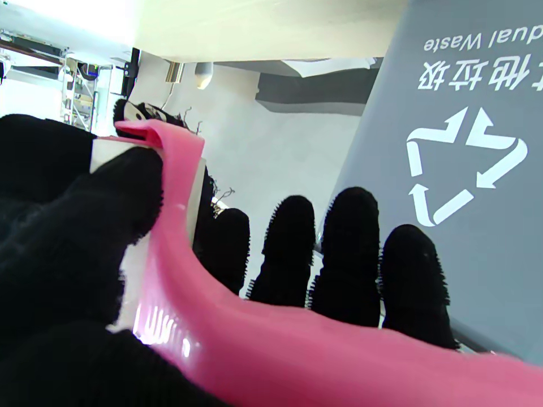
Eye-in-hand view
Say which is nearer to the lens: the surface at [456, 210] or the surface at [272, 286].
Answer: The closer one is the surface at [272, 286].
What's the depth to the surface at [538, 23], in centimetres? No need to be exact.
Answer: The depth is 20 centimeters.
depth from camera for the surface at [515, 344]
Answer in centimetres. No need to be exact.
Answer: Its depth is about 19 centimeters.
